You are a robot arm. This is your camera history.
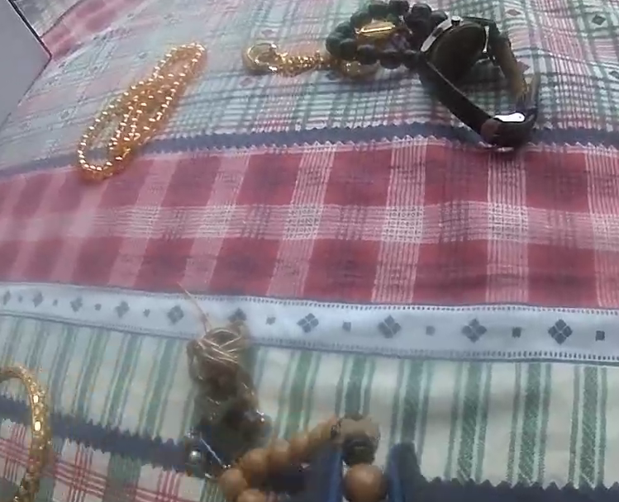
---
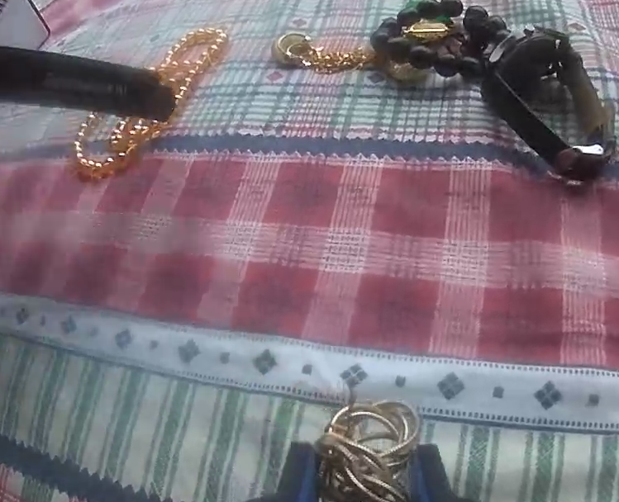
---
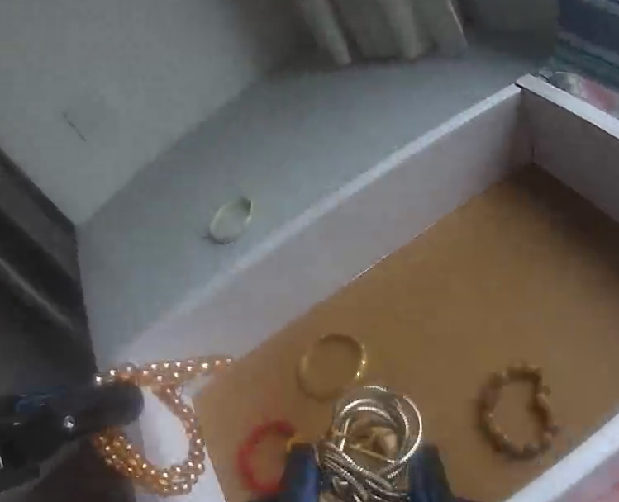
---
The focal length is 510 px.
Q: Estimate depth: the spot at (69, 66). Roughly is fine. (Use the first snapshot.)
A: Around 393 millimetres
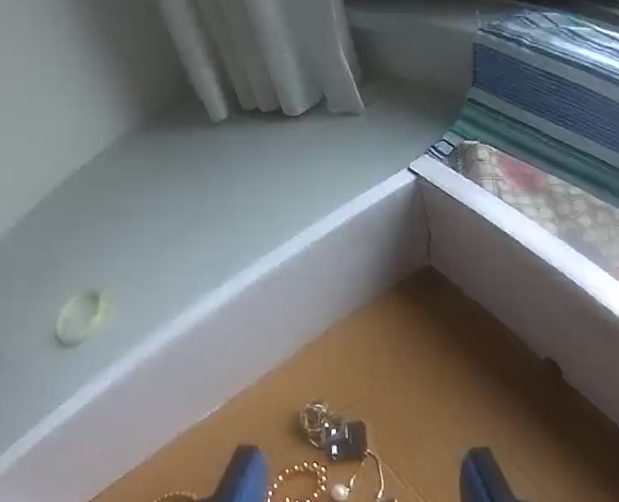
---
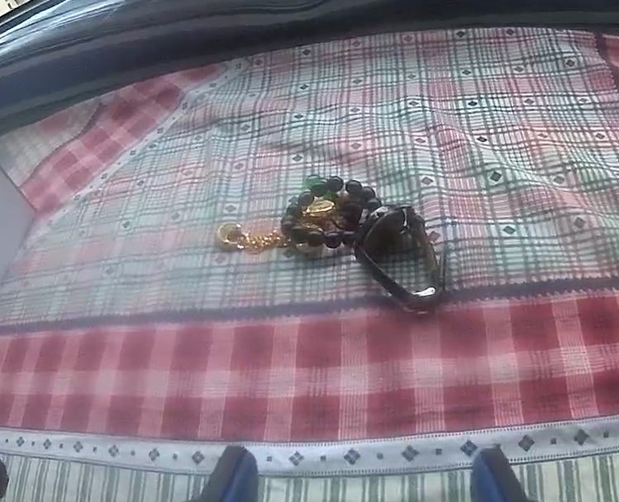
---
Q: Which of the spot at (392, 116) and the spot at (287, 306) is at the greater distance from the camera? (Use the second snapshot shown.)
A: The spot at (392, 116)
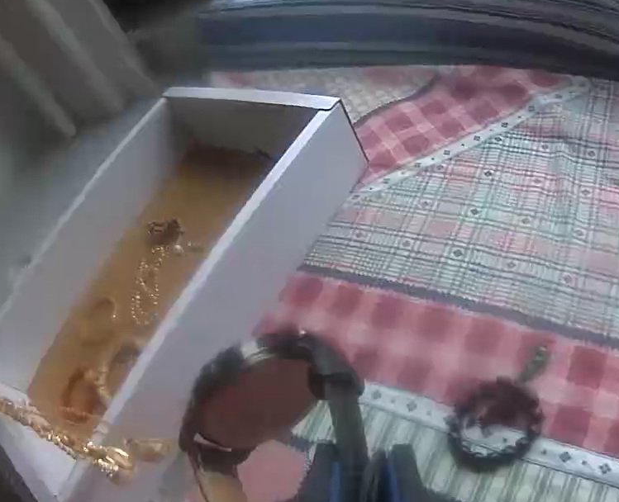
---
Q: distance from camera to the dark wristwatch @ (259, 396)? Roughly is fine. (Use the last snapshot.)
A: Around 113 millimetres
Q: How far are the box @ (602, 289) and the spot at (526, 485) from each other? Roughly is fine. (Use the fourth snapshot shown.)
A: Around 132 millimetres
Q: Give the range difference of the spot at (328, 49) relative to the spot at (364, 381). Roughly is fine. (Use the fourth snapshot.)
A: Around 235 millimetres
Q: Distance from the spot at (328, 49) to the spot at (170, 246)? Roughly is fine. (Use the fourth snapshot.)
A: Around 303 millimetres
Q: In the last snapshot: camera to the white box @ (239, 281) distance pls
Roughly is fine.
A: Around 463 millimetres
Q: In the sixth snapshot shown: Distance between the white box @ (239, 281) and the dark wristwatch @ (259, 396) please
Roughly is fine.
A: Around 354 millimetres
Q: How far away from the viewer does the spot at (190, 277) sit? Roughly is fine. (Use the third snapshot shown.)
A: Around 653 millimetres
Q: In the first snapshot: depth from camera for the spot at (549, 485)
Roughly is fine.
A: Around 143 millimetres
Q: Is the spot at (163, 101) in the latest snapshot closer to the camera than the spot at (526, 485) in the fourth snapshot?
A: No
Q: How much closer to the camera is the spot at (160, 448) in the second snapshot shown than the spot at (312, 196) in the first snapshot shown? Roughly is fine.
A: 67 millimetres
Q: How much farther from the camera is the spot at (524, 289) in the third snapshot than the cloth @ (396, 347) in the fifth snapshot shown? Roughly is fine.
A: 103 millimetres
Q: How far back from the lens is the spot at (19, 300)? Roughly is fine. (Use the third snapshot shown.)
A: Around 801 millimetres
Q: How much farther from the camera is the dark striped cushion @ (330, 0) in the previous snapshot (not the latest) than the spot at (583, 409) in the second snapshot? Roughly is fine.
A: 357 millimetres
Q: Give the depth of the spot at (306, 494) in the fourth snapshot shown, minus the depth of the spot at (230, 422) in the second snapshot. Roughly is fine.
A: 146 millimetres
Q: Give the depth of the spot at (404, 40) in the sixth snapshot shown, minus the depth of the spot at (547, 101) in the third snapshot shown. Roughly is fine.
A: 239 millimetres
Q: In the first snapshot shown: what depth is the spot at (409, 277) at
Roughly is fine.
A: Around 200 millimetres
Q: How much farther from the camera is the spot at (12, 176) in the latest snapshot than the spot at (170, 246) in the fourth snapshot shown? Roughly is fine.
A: 518 millimetres
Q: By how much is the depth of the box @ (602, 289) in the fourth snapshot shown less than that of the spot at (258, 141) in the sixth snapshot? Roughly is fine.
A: 391 millimetres
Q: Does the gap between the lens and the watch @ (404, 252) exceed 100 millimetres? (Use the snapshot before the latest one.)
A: Yes
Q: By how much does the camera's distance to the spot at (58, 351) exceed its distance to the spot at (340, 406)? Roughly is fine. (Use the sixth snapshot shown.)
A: Around 507 millimetres
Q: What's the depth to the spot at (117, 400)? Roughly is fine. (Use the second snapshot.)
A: Around 183 millimetres
